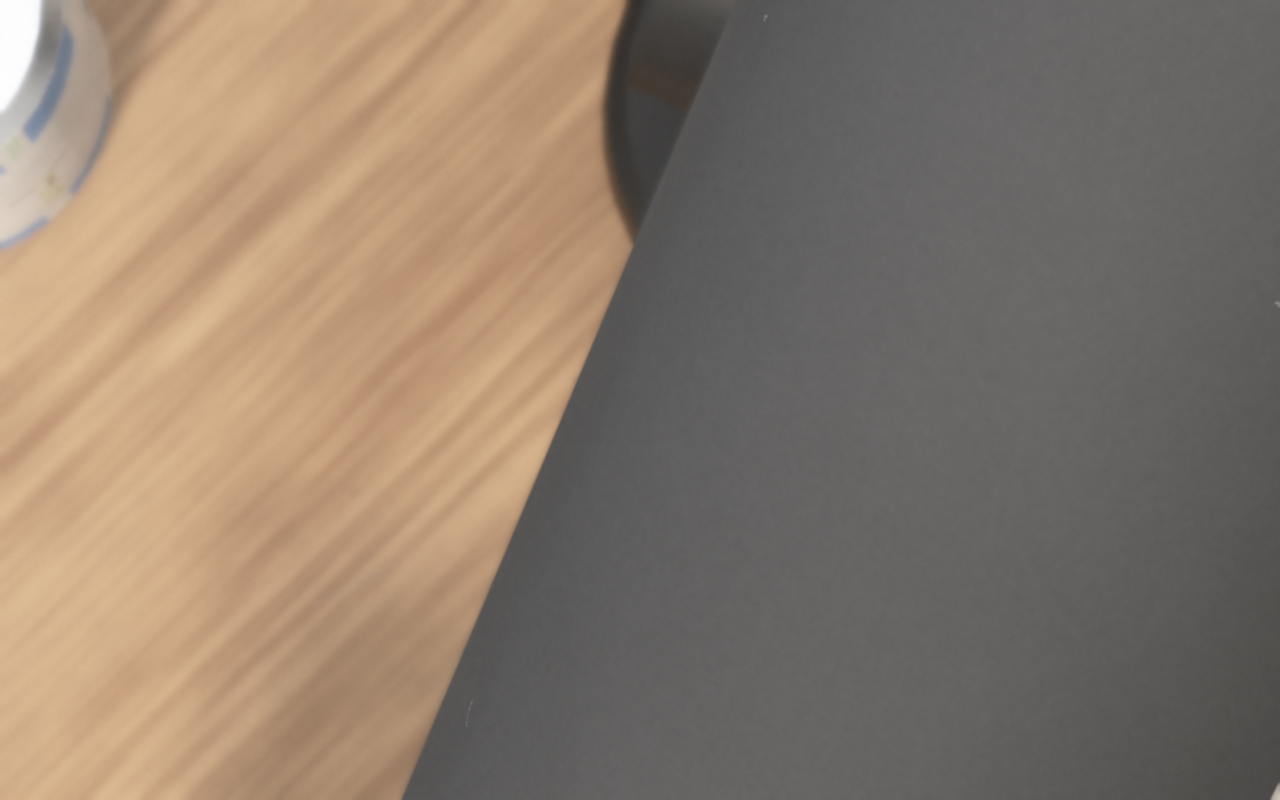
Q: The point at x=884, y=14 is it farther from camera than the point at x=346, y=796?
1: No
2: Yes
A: 1
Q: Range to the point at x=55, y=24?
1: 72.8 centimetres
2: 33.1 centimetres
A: 1
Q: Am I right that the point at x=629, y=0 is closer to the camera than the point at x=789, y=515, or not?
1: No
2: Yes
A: 1
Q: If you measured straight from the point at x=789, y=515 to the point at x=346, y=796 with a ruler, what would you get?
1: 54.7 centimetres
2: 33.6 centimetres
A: 1
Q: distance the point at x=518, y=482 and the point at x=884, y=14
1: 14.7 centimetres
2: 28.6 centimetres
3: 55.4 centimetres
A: 3
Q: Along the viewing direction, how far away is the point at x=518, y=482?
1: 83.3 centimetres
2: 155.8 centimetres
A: 1
